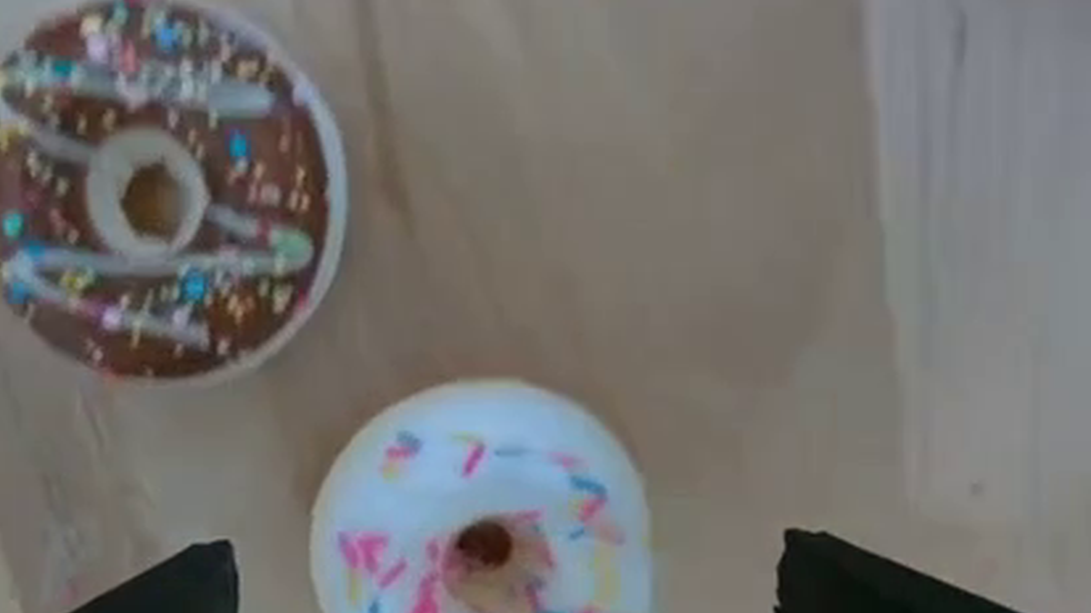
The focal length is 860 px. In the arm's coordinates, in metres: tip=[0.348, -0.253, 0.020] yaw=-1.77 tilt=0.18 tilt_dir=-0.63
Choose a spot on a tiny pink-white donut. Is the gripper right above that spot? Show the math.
Tiny pink-white donut: at (482, 558)
Spot straight below the gripper: (490, 536)
Error right in the picture ≈ -0.001 m
Error up in the picture ≈ -0.004 m
Picture right, in the arm's axes = (cos(yaw), sin(yaw)) = (cos(-1.77), sin(-1.77)) = (-0.198, -0.980)
Picture up, in the arm's axes = (-sin(yaw), cos(yaw)) = (0.980, -0.198)
Move = error right × picture right + error up × picture up = -0.001 × (-0.198, -0.980) + (-0.004) × (0.980, -0.198) = (-0.004, 0.002) m
Target = tip + move = (0.348, -0.253) + (-0.004, 0.002) = (0.344, -0.251) m
Length of the move = √((-0.004)² + 0.002²) = 0.004 m
Lined up (within 0.02 m)? 0.004 < 0.02, so yes
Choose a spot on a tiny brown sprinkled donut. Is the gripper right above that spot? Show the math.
Tiny brown sprinkled donut: at (154, 188)
Spot straight below the gripper: (490, 536)
Error right in the picture ≈ -0.042 m
Error up in the picture ≈ 0.046 m
Picture right, in the arm's axes = (cos(yaw), sin(yaw)) = (cos(-1.77), sin(-1.77)) = (-0.198, -0.980)
Picture up, in the arm's axes = (-sin(yaw), cos(yaw)) = (0.980, -0.198)
Move = error right × picture right + error up × picture up = -0.042 × (-0.198, -0.980) + 0.046 × (0.980, -0.198) = (0.053, 0.032) m
Target = tip + move = (0.348, -0.253) + (0.053, 0.032) = (0.401, -0.221) m
Length of the move = √(0.053² + 0.032²) = 0.062 m
Lined up (within 0.02 m)? 0.062 ≥ 0.02, so no
